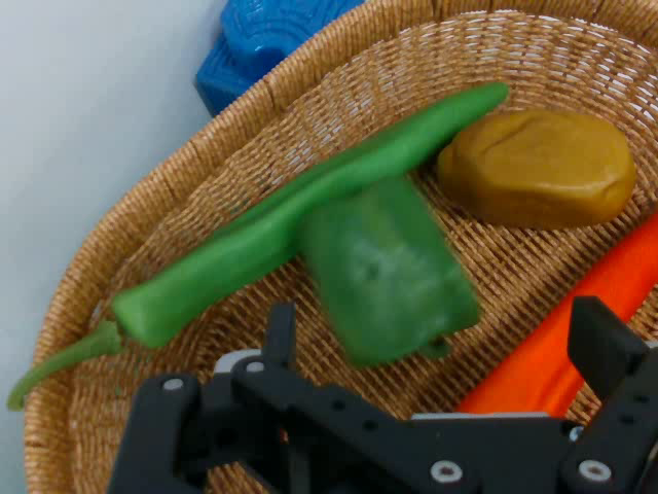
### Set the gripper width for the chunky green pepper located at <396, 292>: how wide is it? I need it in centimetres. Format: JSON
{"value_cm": 6.3}

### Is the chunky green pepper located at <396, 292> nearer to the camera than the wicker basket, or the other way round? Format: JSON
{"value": "chunky green pepper"}

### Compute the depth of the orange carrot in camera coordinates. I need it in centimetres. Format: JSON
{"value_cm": 27.0}

